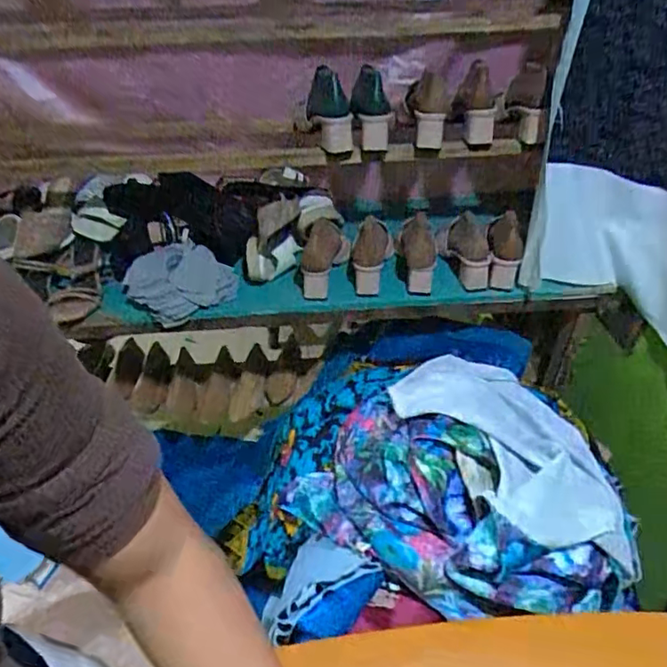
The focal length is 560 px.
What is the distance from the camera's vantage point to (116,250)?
1.12 meters

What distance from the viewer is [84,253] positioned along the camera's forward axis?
1.12 meters

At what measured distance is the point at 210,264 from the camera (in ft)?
3.70

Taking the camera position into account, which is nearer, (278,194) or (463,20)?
(463,20)

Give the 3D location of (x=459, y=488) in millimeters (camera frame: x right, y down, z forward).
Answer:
(150, 185, 665)

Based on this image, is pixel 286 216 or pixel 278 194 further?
pixel 278 194

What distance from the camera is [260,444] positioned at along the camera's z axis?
1514 millimetres

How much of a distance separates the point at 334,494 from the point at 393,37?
0.90 meters

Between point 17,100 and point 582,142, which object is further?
point 17,100

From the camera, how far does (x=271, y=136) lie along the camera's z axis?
121.8 centimetres

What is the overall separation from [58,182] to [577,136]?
100.1cm

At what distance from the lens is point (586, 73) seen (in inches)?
33.31

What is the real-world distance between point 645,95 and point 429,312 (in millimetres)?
511

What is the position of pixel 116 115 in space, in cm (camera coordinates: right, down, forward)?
(-44.4, -44.6, 113.8)

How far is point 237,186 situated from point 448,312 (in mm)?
501

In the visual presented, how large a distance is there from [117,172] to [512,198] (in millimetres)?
843

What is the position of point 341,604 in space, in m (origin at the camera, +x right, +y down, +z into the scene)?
(0.009, 0.324, 0.666)

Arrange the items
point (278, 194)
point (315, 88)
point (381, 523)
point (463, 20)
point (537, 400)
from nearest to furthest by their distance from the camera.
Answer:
point (381, 523) < point (537, 400) < point (463, 20) < point (315, 88) < point (278, 194)

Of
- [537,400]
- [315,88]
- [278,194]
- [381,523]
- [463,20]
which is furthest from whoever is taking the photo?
[278,194]

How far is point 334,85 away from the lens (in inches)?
40.21

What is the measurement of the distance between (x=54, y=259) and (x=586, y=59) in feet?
3.37

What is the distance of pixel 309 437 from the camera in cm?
100.3

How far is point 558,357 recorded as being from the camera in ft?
3.92
